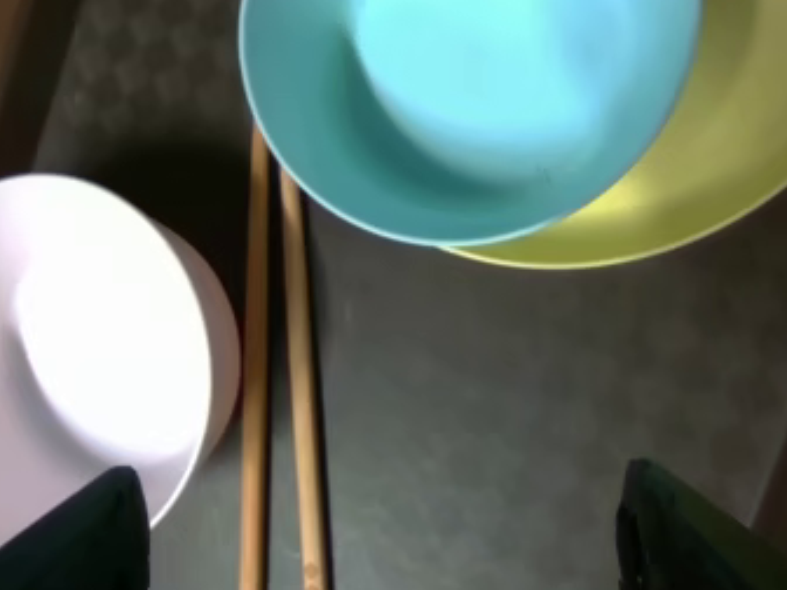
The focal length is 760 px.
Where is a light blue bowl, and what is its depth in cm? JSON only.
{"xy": [471, 8], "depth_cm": 24.3}
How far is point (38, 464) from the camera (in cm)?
27.1
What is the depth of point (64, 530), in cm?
7.5
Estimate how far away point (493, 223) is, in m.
0.204
